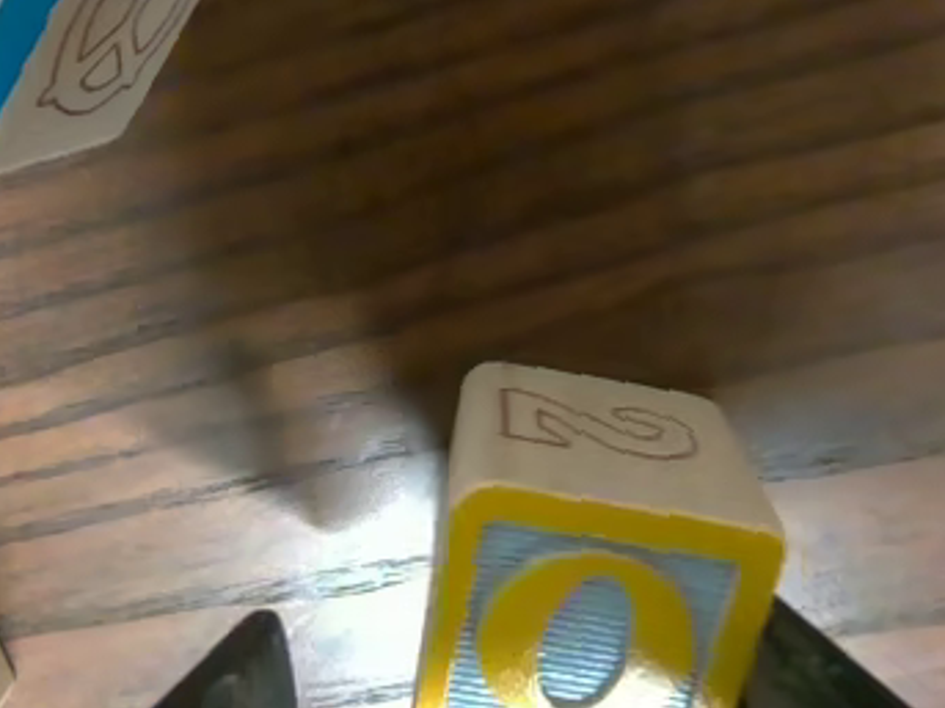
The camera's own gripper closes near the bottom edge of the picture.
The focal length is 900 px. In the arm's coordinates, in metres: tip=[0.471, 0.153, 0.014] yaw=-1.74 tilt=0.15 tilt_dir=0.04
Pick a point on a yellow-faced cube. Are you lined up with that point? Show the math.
Yellow-faced cube: pixel (613, 549)
Spot straight below the gripper: (483, 679)
Gap right in the image ≈ 0.012 m
Gap up in the image ≈ 0.021 m
Image right, in the arm's axes = (cos(yaw), sin(yaw)) = (cos(-1.74), sin(-1.74)) = (-0.168, -0.986)
Image up, in the arm's axes = (-sin(yaw), cos(yaw)) = (0.986, -0.168)
Move = gap right × image right + gap up × image up = 0.012 × (-0.168, -0.986) + 0.021 × (0.986, -0.168) = (0.019, -0.015) m
Goal = tip + move = (0.471, 0.153) + (0.019, -0.015) = (0.490, 0.138) m
Length of the move = √(0.019² + (-0.015)²) = 0.024 m
Lined up (within 0.02 m)? 0.024 ≥ 0.02, so no
